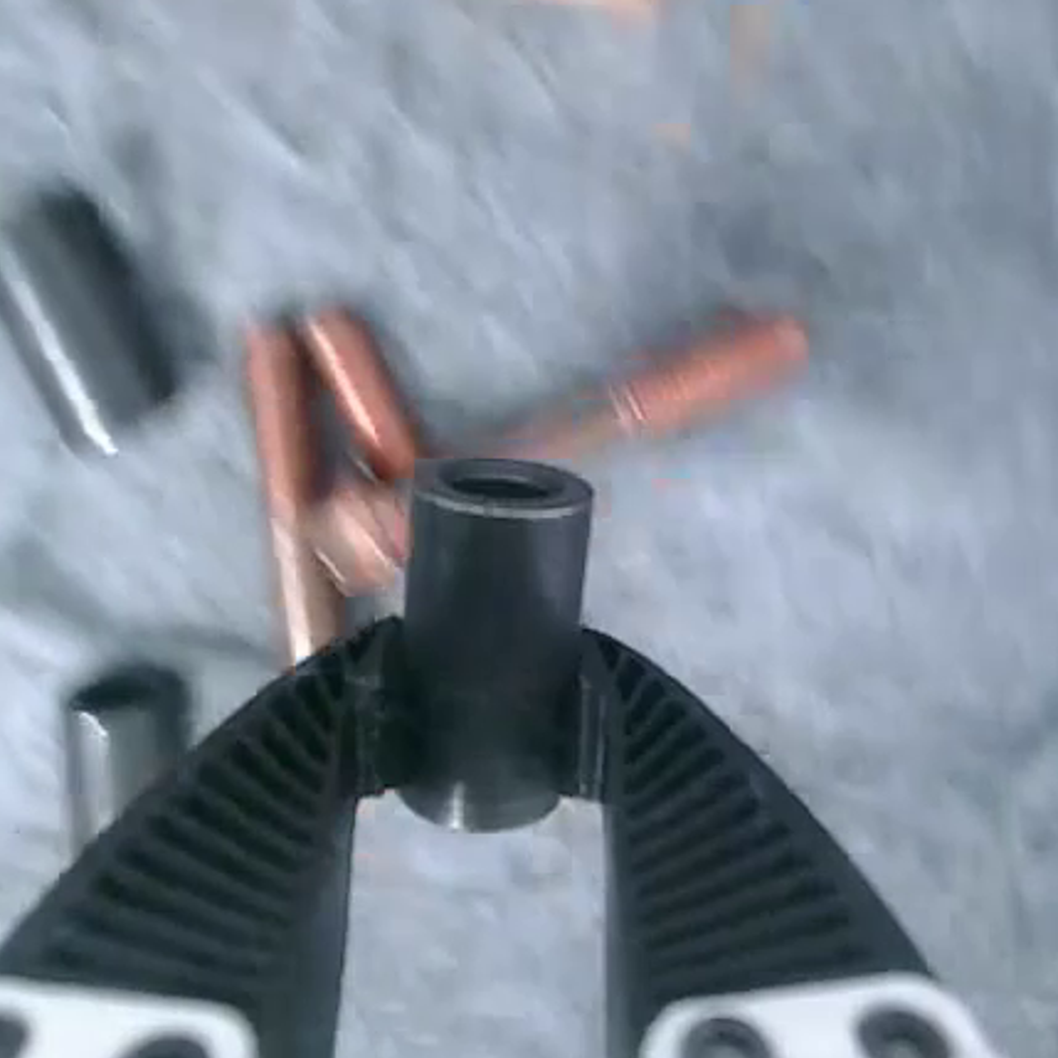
[request] The dark cylindrical metal sleeve located at column 492, row 627 width, in cm? Just the number.
[reply] 1.8
[request] How long is the dark cylindrical metal sleeve located at column 492, row 627 in actual size, in cm? Just the number.
[reply] 3.8
[request] How far from the camera would you say the copper hex-head bolt located at column 733, row 366 is, in cm? Just the number.
[reply] 16.0
